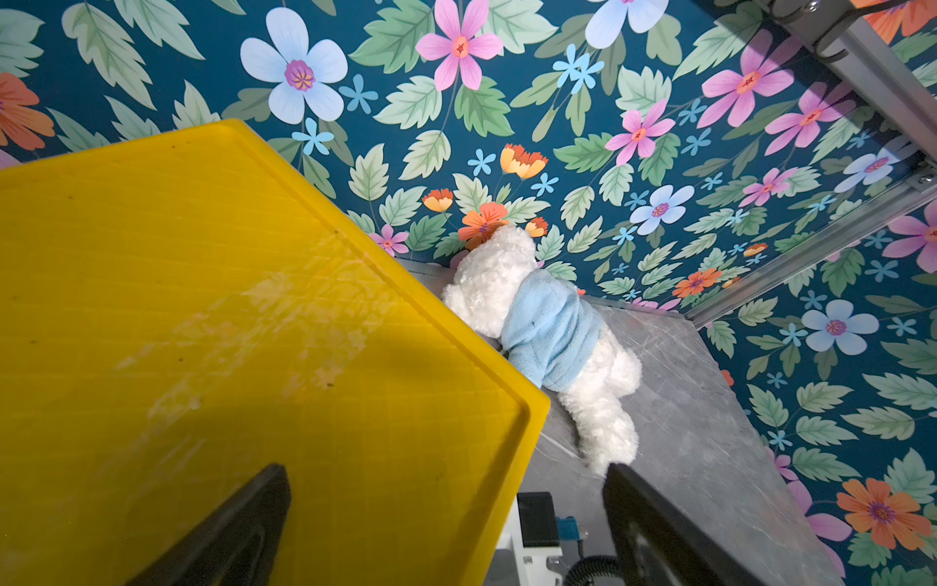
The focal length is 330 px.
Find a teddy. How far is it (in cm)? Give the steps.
Position in the image: (512, 302)
Endpoints: (471, 251), (637, 439)
Apparent span = √((637 − 471)² + (439 − 251)²) = 251 px
Physical span ≈ 28.8 cm
Distance from the camera = focal length × physical span / apparent span = 330 × 28.8 / 251 = 37.9 cm
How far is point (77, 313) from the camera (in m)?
0.090
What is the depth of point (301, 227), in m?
0.133
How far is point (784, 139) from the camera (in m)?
0.417
